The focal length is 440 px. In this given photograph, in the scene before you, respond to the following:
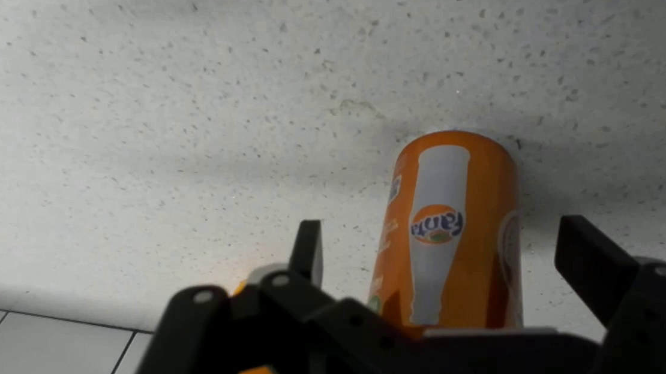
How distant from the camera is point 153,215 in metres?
0.30

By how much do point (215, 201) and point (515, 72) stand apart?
0.18m

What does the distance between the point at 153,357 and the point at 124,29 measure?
14.9cm

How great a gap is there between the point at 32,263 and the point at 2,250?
1.05 inches

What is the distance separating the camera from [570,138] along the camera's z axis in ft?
0.55

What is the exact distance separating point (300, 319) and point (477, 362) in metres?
0.04

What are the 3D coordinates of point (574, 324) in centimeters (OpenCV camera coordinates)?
(15.1, 8.6, 26.6)

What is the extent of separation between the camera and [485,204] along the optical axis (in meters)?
0.15

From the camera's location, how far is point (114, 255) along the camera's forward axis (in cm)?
36.6

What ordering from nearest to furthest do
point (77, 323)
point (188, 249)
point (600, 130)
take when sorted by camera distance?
point (600, 130)
point (188, 249)
point (77, 323)

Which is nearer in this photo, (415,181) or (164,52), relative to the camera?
(415,181)

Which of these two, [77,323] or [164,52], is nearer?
[164,52]

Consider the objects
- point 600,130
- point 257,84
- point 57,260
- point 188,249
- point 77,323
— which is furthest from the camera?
point 77,323

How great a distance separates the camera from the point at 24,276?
1.516 feet

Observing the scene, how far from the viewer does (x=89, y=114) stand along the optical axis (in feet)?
0.78

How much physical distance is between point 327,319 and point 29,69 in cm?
21.6

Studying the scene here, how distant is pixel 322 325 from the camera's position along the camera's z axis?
0.09m

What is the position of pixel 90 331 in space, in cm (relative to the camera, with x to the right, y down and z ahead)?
(-28.1, 16.8, 52.8)

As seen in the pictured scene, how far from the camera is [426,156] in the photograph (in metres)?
0.17

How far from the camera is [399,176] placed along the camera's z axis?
7.14 inches

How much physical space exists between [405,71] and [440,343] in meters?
0.11

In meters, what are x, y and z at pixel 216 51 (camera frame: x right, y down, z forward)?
(-0.048, -0.056, 0.185)

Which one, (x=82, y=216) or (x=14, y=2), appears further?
(x=82, y=216)
